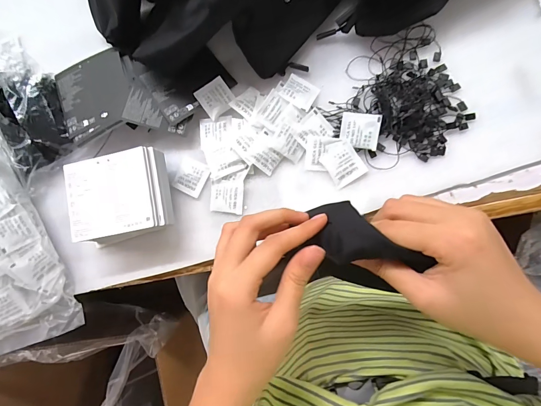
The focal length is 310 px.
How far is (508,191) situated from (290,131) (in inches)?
9.52

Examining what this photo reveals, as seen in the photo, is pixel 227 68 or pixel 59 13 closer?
pixel 227 68

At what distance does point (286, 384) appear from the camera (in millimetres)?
283

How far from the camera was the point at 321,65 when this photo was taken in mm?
383

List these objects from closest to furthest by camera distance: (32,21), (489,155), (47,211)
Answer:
(489,155) → (47,211) → (32,21)

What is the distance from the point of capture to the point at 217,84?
384mm

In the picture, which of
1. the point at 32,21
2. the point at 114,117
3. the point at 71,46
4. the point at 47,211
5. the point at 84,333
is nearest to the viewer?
the point at 114,117

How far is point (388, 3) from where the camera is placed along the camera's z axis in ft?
1.10

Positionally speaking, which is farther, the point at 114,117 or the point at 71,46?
the point at 71,46

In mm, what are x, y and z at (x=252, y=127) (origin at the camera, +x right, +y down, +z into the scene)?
(-23, -90, 371)

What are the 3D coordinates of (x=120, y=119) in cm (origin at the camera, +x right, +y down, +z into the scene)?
(-18.8, -10.4, 37.7)

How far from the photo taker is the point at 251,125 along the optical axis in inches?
14.57

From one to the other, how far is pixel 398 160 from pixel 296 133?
119mm

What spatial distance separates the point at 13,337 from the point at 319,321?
1.286 ft

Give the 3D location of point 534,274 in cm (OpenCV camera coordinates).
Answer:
(36.6, 10.0, 45.2)

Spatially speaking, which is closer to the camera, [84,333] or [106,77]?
[106,77]

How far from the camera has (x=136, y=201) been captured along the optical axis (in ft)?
1.11

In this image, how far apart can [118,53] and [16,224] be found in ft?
0.82

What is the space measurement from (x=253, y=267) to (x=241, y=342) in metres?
0.05

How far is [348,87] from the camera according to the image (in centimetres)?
37.5

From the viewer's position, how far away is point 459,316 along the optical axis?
19.9 cm

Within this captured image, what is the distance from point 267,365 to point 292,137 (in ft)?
0.80

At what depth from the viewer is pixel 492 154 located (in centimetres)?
34.2
